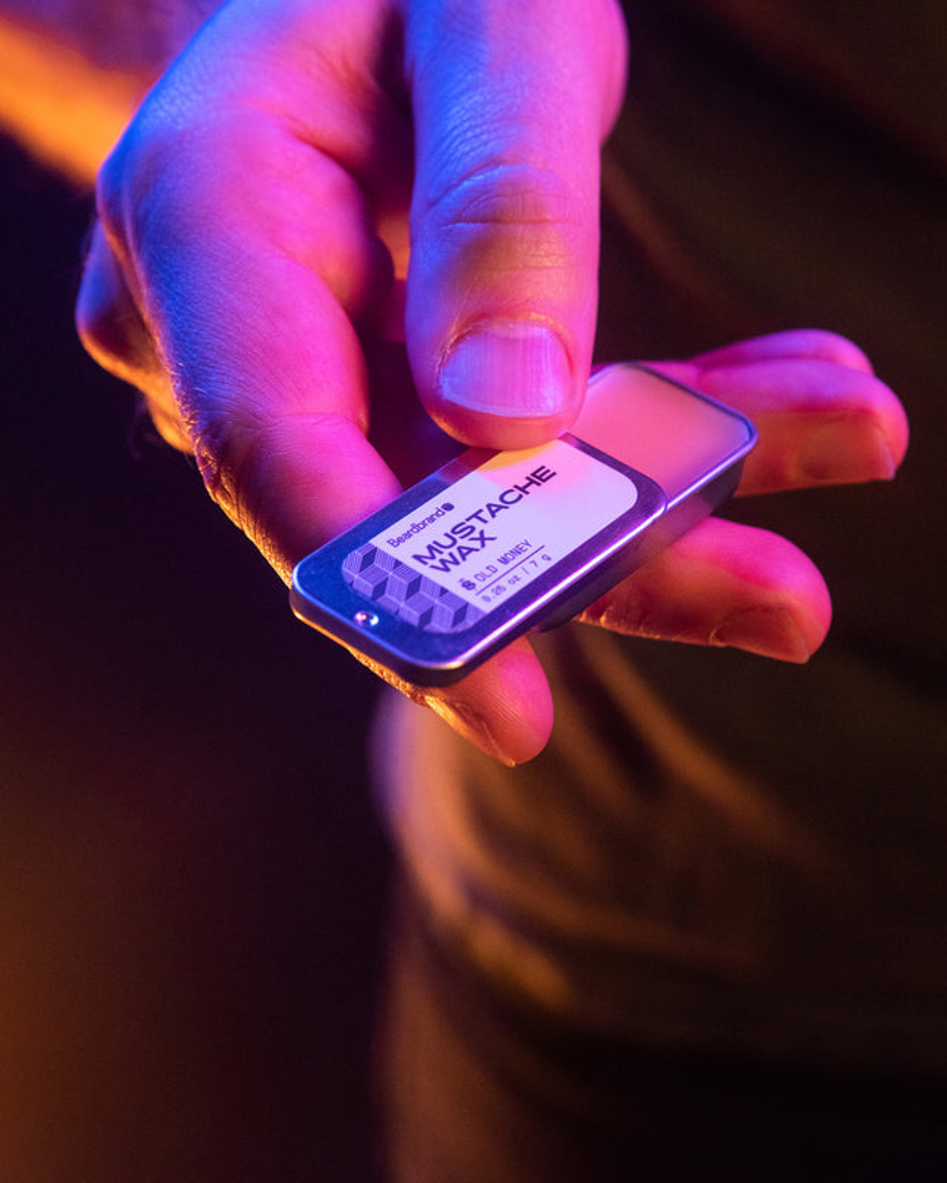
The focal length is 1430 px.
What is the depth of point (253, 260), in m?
0.183
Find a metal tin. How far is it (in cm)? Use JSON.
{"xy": [521, 530], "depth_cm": 17.5}
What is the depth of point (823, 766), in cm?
22.8
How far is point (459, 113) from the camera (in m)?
0.183
